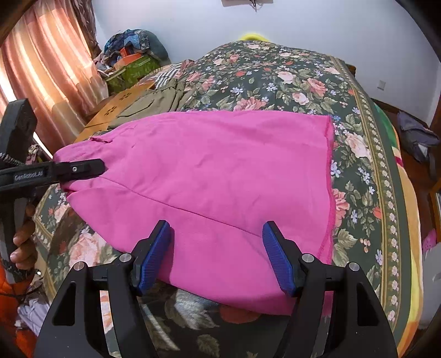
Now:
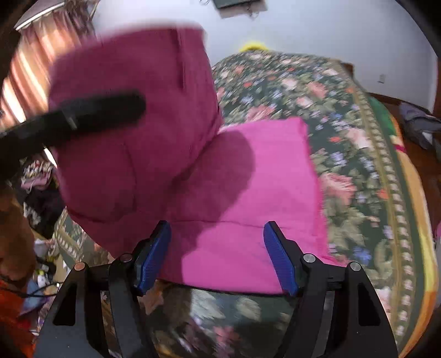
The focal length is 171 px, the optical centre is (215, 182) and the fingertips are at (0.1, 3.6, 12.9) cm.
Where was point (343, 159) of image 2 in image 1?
[337, 169]
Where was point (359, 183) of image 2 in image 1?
[353, 200]
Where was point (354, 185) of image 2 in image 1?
[347, 202]
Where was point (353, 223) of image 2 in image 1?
[342, 248]
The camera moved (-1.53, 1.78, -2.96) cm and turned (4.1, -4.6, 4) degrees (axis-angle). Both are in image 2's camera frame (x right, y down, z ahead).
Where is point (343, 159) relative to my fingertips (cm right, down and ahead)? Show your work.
Same point in image 1: (337, 169)
Lens distortion: too large to triangulate
Depth ≈ 20.0 cm
Right of the camera ≈ 19.1 cm
Down from the camera ≈ -3.4 cm
From the fingertips = (right, down, depth) − fingertips = (19.1, -3.4, 20.0) − (0.1, 3.6, 12.9) = (19.0, -7.0, 7.1) cm
Is that point where the fingertips would close? no
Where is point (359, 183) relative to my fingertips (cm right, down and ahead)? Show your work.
Same point in image 1: (353, 200)
Lens distortion: too large to triangulate
Depth ≈ 16.6 cm
Right of the camera ≈ 19.2 cm
Down from the camera ≈ 0.1 cm
From the fingertips = (right, down, depth) − fingertips = (19.2, 0.1, 16.6) − (0.1, 3.6, 12.9) = (19.1, -3.5, 3.7) cm
Is that point where the fingertips would close? no
